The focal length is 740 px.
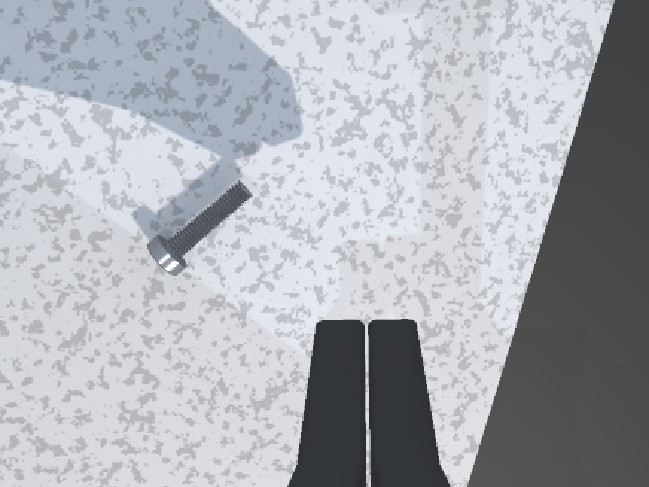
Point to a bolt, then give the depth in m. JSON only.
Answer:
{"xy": [195, 230], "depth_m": 0.163}

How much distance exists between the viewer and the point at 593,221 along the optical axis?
0.20 meters

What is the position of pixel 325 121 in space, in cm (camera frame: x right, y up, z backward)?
(0.0, 2.8, -16.9)

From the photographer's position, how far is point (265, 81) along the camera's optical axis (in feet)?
0.53

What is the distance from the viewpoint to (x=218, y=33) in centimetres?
15.7

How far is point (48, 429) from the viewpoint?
0.18 m

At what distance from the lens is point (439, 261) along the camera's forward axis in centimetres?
18.7

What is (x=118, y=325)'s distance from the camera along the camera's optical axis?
17.4 cm

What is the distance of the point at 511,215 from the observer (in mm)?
188

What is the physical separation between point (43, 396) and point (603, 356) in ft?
0.49

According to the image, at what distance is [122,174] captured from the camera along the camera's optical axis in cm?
16.2

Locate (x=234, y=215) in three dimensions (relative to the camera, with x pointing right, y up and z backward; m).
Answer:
(-0.021, 0.007, -0.171)
